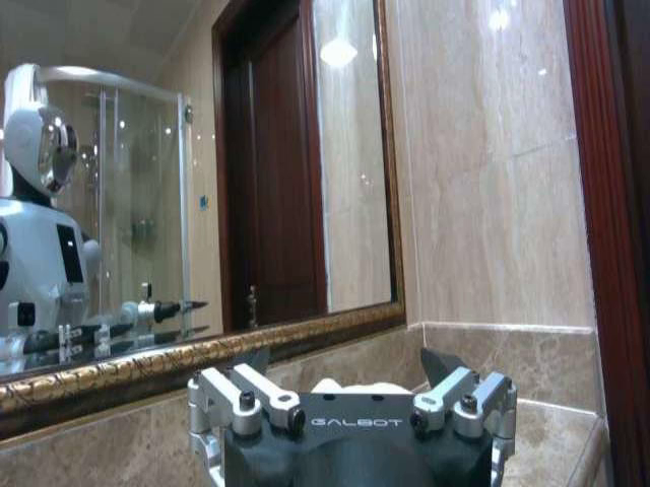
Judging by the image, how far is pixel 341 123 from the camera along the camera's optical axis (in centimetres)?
114.6

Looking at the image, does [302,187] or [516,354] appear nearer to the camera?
[516,354]

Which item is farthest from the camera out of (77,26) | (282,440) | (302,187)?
(77,26)

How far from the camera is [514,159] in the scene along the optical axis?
754 millimetres

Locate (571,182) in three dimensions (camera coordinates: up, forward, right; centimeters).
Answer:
(10.2, 67.4, 49.8)

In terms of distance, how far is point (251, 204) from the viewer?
1.704 m

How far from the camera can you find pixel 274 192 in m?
1.558

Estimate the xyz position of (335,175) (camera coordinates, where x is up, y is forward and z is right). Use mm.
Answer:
(191, 1158, 26)

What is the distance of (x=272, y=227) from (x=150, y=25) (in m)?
1.399

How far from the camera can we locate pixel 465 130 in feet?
2.744

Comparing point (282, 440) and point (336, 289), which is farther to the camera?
point (336, 289)

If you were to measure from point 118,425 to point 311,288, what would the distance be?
3.147 ft

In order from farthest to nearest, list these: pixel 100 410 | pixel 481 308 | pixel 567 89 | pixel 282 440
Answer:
pixel 481 308
pixel 567 89
pixel 100 410
pixel 282 440

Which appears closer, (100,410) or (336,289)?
(100,410)

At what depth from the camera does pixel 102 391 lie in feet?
1.305

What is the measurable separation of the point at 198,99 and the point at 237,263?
82.9 centimetres

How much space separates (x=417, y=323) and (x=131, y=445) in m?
0.686

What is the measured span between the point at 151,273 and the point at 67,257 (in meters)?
0.459

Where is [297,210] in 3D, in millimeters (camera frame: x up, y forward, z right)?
(122, 1431, -134)

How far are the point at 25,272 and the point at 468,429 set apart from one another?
1.131 meters

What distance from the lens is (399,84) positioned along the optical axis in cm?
98.1

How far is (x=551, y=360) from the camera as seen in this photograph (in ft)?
2.225

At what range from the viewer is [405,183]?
945 millimetres
